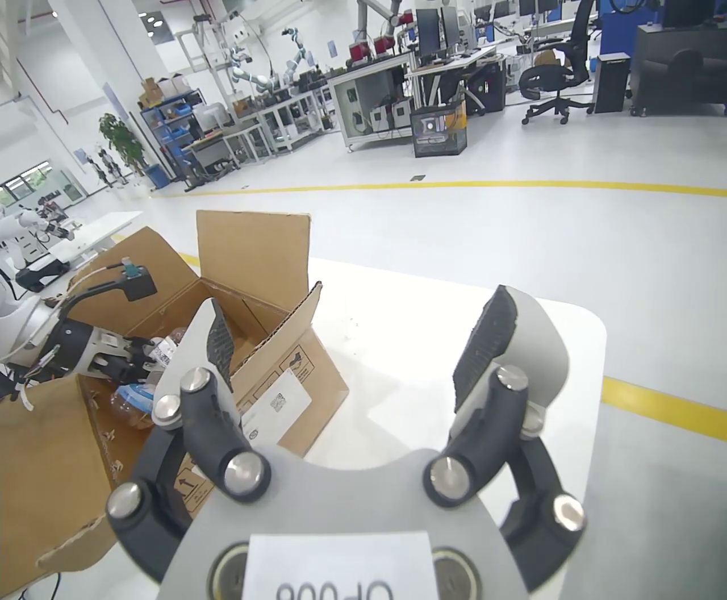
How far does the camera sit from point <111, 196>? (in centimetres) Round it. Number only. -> 511
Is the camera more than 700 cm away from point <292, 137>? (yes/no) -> no
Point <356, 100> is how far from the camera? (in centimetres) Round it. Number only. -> 333
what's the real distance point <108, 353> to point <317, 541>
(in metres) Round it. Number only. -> 0.42
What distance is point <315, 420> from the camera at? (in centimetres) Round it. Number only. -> 36
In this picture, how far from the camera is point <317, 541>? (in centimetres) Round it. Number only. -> 5
